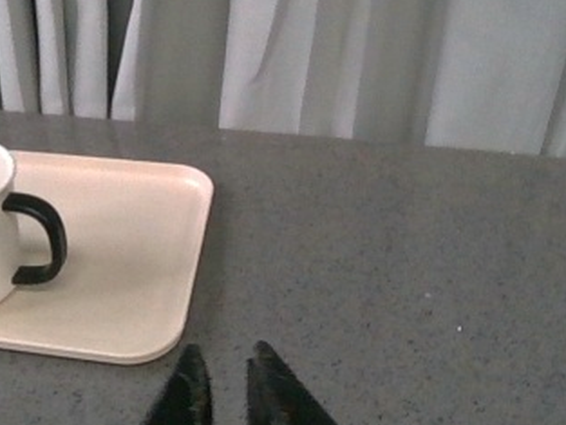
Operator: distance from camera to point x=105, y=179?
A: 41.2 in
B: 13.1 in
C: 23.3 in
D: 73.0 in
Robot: C
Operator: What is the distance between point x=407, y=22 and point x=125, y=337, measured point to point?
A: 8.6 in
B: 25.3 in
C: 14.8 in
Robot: C
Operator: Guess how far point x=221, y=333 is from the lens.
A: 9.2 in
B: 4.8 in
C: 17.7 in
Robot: C
